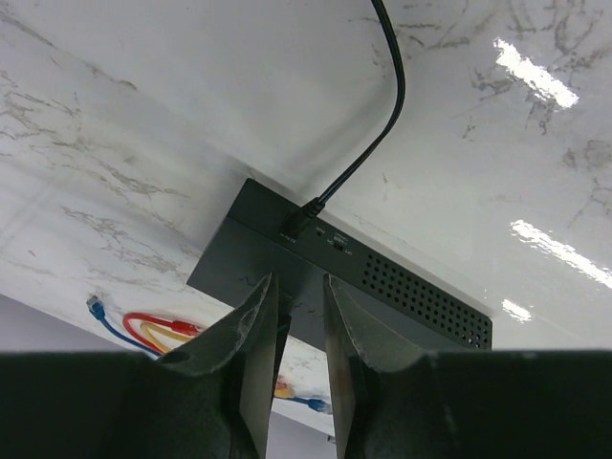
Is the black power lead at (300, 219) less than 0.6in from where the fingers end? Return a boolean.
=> False
